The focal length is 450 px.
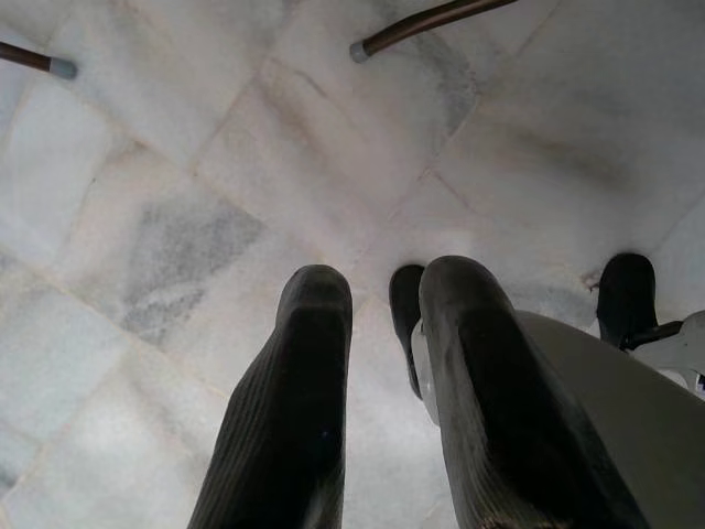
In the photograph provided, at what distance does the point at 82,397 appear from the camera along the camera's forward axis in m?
0.70

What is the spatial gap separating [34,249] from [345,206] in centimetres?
48.6

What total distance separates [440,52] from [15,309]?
29.71 inches

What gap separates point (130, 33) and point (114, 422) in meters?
0.59

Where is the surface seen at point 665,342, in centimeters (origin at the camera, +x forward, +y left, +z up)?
(50.7, -35.3, -9.0)

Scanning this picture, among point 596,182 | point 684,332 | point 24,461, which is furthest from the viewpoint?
point 24,461

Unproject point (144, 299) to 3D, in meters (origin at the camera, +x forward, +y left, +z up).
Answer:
(0.683, 0.323, -0.055)

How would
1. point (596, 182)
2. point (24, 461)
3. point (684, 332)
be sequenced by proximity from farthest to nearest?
point (24, 461) → point (596, 182) → point (684, 332)

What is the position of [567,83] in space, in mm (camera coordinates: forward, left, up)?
(639, -304, 259)

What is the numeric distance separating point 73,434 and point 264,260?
41.8 centimetres

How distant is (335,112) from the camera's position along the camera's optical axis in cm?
65.5

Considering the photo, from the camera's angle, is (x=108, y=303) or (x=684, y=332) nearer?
(x=684, y=332)

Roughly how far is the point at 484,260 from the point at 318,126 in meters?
0.31

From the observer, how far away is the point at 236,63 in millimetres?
657

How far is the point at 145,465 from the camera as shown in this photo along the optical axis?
2.299ft

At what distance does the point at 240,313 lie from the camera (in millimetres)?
675

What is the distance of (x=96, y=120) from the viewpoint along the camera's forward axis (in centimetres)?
67.3

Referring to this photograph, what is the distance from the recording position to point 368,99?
0.65 meters

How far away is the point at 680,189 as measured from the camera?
644mm

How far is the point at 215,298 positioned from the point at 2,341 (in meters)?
0.35

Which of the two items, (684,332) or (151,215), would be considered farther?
(151,215)

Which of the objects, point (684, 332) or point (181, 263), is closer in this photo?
point (684, 332)

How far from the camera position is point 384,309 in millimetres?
664
